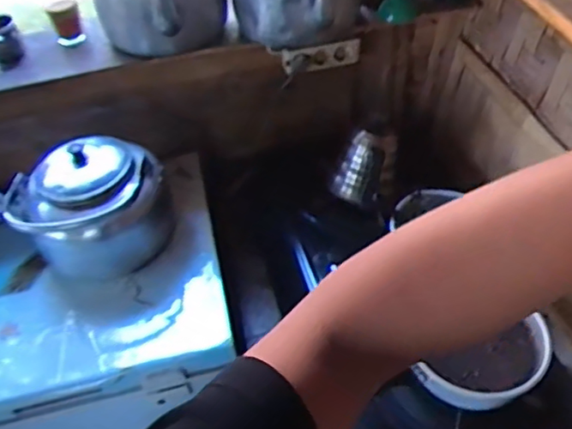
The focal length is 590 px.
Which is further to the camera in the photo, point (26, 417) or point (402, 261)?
point (26, 417)

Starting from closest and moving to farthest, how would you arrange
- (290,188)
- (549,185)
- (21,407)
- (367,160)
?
1. (549,185)
2. (21,407)
3. (367,160)
4. (290,188)

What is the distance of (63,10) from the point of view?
1.123m

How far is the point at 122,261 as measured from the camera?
1.033 meters

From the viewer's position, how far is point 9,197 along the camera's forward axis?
1.067m

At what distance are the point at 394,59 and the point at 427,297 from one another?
43.96 inches

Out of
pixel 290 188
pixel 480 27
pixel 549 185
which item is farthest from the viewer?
pixel 290 188

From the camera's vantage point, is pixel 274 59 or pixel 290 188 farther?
pixel 290 188

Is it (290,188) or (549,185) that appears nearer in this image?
(549,185)

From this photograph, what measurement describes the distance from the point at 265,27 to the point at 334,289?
2.726 feet

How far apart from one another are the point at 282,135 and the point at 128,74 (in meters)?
0.372

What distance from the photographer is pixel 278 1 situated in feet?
3.295

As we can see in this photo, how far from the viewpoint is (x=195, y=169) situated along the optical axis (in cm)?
132.3

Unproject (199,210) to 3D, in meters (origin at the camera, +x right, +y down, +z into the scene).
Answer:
(-0.172, -0.008, 1.166)

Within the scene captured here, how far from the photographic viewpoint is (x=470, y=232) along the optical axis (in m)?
0.281

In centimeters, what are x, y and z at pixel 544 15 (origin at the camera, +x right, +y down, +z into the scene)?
(32.0, -24.5, 71.9)

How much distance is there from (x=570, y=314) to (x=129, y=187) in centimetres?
77.6

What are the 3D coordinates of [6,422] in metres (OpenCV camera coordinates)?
(-0.457, 0.340, 0.962)

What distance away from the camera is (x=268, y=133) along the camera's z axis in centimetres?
131.8

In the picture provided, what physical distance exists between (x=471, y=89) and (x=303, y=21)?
16.66 inches

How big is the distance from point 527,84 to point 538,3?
37.5cm

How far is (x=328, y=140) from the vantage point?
52.72 inches

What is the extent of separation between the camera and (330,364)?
0.989ft
